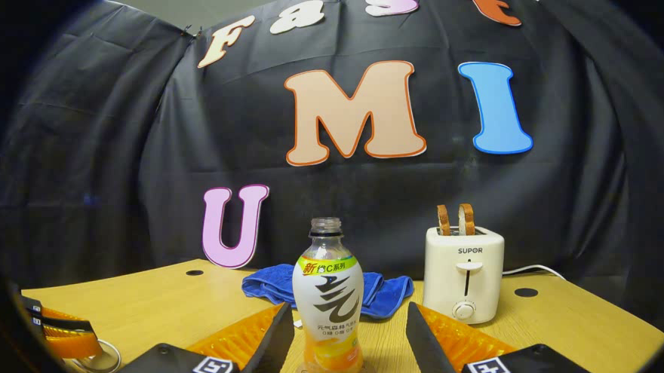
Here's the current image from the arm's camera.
d(point column 391, row 24, the white toaster located at column 462, row 274) ... 87 centimeters.
pixel of the bottle ... column 328, row 304
depth offset point column 275, row 302 relative to point column 441, row 294 ... 12 centimeters.
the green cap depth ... No green cap in view.
point column 293, row 166 distance from viewpoint ... 71 centimeters.
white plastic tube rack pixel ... Not in this picture.
